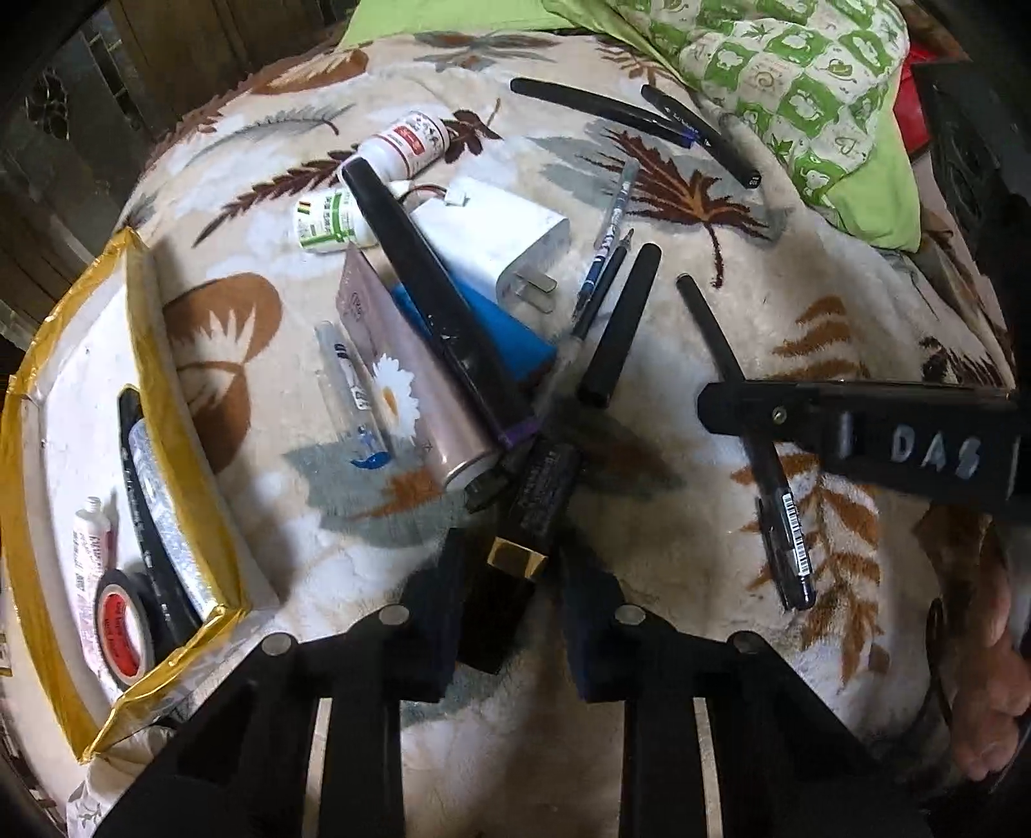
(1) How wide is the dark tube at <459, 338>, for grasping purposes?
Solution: 1.5 cm.
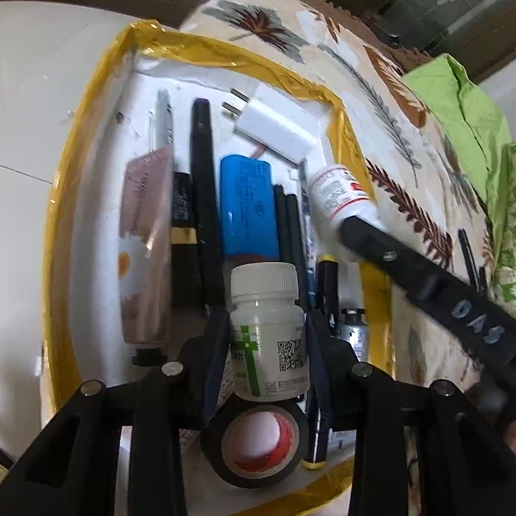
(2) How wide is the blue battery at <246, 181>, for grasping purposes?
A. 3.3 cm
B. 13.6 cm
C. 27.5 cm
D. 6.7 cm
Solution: A
